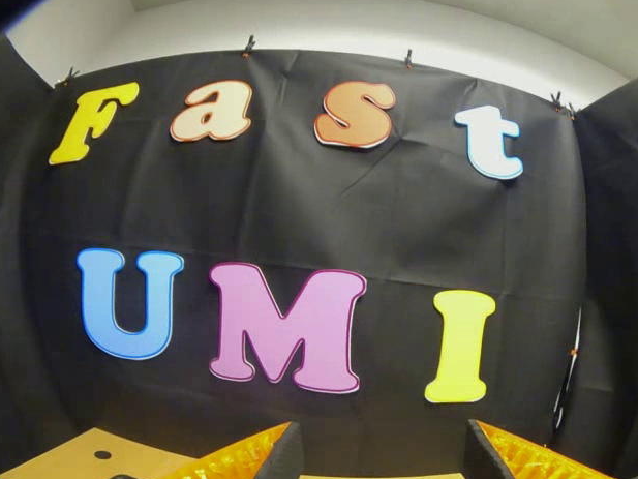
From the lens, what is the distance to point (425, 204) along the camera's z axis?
2.539ft

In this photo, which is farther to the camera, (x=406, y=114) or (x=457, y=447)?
(x=406, y=114)

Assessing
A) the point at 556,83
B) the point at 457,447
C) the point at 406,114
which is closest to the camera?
the point at 457,447

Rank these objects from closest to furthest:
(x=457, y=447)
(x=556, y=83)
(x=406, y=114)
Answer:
(x=457, y=447)
(x=406, y=114)
(x=556, y=83)

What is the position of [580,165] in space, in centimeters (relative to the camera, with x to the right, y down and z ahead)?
(84.9, -33.0, 83.4)

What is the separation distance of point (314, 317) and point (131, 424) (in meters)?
0.65

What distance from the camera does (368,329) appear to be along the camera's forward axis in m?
0.69

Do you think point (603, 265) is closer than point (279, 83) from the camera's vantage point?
Yes

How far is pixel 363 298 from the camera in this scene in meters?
0.71

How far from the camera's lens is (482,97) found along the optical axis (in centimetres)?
91.6

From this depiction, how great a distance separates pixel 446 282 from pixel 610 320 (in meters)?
0.50

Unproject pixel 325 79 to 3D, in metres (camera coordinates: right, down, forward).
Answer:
(-0.004, -0.561, 0.912)

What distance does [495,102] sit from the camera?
911mm

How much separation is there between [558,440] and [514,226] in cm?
73.7

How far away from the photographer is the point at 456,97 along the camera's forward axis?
90.7 centimetres

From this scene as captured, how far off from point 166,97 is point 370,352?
1.01 meters

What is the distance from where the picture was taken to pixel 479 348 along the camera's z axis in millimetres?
677

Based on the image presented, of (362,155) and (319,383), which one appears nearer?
(319,383)

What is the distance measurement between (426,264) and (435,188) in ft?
0.73

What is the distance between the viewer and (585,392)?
23.22 inches

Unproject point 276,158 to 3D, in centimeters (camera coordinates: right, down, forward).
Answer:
(-10.9, -22.8, 79.9)

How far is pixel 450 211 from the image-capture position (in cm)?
76.7

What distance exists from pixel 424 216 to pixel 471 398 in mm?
521
